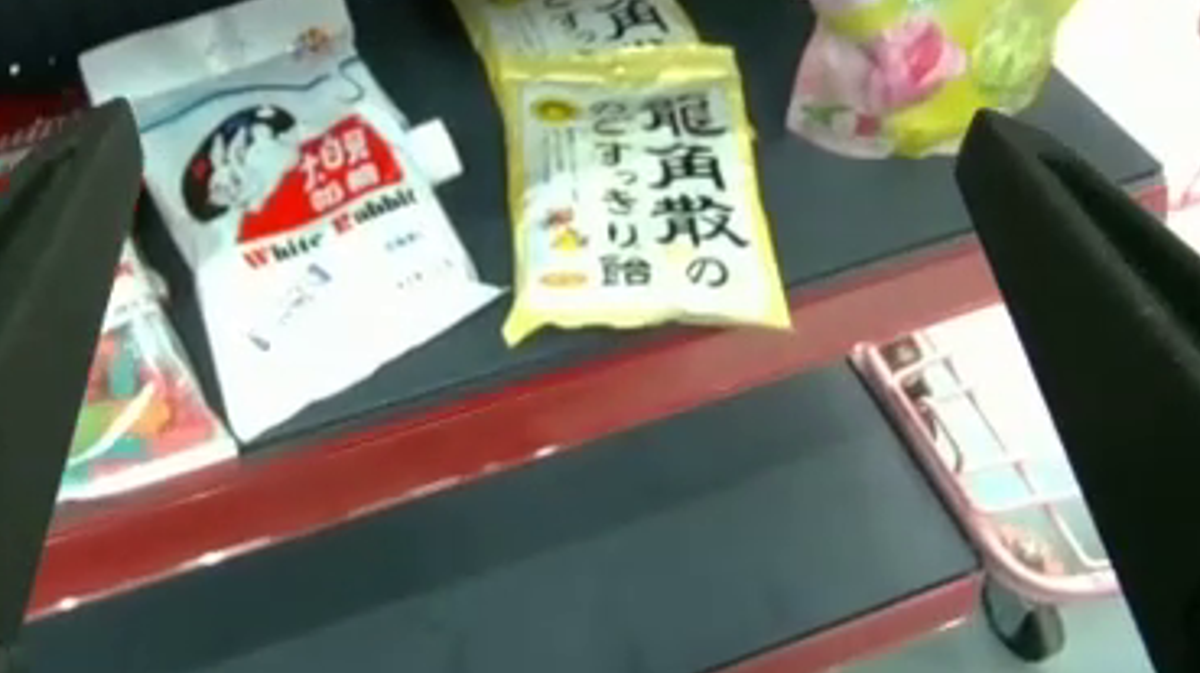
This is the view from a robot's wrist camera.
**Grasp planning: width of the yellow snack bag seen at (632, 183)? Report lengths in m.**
Approximately 0.12 meters

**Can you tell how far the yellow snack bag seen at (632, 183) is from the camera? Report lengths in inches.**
Approximately 21 inches

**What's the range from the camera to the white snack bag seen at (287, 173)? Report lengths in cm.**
Approximately 51 centimeters

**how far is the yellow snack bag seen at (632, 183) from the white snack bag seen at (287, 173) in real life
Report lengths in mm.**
Approximately 169 millimeters

